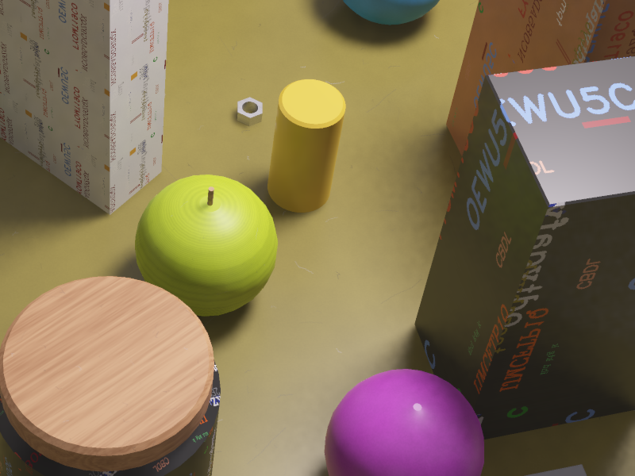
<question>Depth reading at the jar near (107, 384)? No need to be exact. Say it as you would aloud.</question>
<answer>Twenty-one inches</answer>
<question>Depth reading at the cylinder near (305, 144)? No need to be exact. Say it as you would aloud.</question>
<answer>Twenty-seven inches</answer>
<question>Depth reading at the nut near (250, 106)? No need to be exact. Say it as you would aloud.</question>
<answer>Thirty inches</answer>
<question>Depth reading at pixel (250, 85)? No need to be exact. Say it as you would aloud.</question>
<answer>Thirty-one inches</answer>
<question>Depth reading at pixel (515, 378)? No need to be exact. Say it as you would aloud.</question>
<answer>Twenty-four inches</answer>
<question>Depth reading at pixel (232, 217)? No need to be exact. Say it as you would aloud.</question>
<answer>Twenty-five inches</answer>
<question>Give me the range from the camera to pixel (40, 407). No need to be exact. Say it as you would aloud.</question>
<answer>Twenty inches</answer>
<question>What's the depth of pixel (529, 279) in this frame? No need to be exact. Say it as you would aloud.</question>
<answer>Twenty-two inches</answer>
